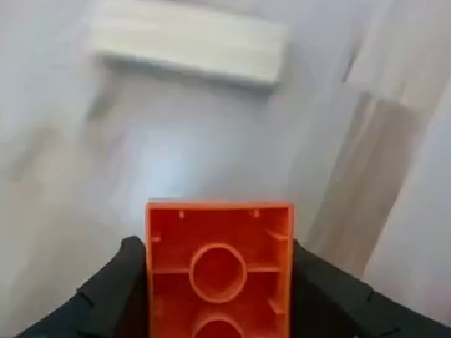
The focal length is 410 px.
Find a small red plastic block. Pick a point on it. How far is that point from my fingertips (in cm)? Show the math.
Where the fingertips would meet: pixel (209, 261), depth: about 11.0 cm
Small red plastic block: pixel (219, 255), depth: about 8.6 cm
Forward = object depth - fingertip depth = 8.6 - 11.0 = -2.4 cm
Right of the fingertips: about 0.0 cm
Down from the fingertips: about -0.5 cm
Straight-line distance = sqrt(forward^2 + right^2 + down^2) = sqrt((-2.4)^2 + 0.0^2 + (-0.5)^2) = 2.5 cm
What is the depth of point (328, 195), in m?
0.165
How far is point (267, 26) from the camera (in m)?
0.154
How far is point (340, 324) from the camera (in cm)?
6.7
